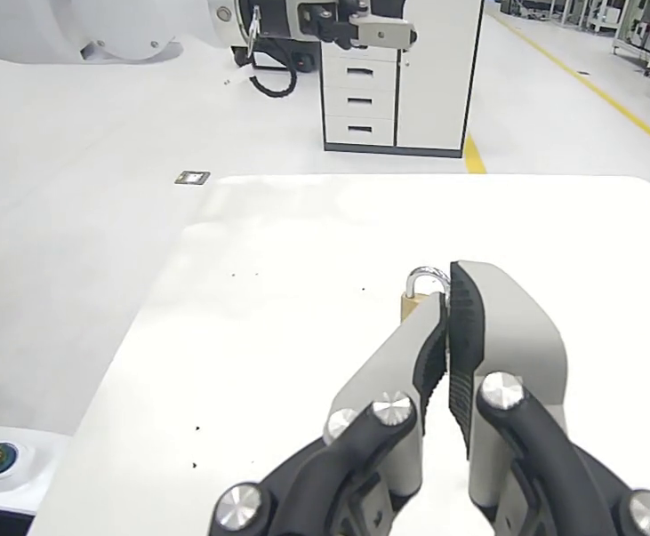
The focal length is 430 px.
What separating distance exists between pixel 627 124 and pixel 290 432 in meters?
3.29

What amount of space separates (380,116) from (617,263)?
1.84 m

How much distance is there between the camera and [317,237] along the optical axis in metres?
0.46

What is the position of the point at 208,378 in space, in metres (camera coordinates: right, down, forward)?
(-0.082, 0.079, 0.324)

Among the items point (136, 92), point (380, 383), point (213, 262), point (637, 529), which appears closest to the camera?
point (637, 529)

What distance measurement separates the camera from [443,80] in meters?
1.93

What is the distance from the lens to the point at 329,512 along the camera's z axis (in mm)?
65

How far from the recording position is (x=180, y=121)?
267.6 cm

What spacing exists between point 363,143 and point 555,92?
2017mm

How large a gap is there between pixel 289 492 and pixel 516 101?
3.41m

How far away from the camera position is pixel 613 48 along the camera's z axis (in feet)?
13.44

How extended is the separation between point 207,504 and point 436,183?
438 mm

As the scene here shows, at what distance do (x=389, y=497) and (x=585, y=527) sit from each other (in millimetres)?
39

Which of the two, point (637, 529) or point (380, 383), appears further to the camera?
point (380, 383)

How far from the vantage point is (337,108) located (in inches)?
81.99

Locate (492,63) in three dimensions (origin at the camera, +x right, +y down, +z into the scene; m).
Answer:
(1.491, -1.866, 3.662)

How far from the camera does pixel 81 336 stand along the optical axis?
133.0cm

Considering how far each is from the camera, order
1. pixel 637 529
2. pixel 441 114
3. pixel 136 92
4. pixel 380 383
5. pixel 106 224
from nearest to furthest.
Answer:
pixel 637 529, pixel 380 383, pixel 106 224, pixel 441 114, pixel 136 92

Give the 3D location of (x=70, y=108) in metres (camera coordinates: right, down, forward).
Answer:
(-1.546, -0.979, 2.949)

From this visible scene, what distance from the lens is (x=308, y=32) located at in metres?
0.39

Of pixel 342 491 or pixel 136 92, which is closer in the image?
pixel 342 491

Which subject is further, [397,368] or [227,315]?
[227,315]

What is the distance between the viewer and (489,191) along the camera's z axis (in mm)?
518
